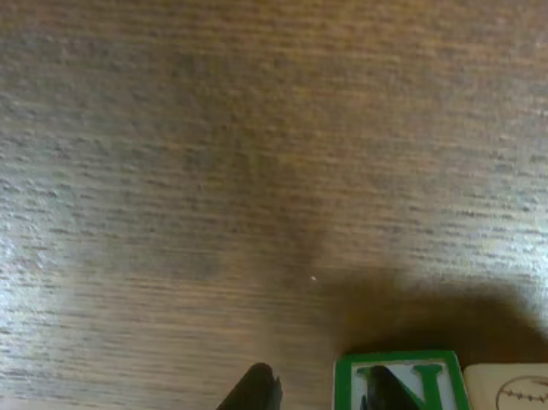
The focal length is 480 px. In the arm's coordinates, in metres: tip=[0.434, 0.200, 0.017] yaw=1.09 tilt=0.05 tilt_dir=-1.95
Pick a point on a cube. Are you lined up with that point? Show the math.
Cube: pixel (428, 372)
Where the gripper would land: (321, 315)
Offset right in the picture: about 0.026 m
Offset up in the picture: about -0.008 m
Picture right, in the arm's axes = (cos(yaw), sin(yaw)) = (cos(1.09), sin(1.09)) = (0.462, 0.887)
Picture up, in the arm's axes = (-sin(yaw), cos(yaw)) = (-0.887, 0.462)
Move = offset right * picture right + offset up * picture up = 0.026 * (0.462, 0.887) + (-0.008) * (-0.887, 0.462) = (0.019, 0.019) m
Goal = tip + move = (0.434, 0.200) + (0.019, 0.019) = (0.453, 0.219) m
Distance to move = sqrt(0.019^2 + 0.019^2) = 0.027 m
Lined up (within 0.02 m)? 0.027 >= 0.02, so no
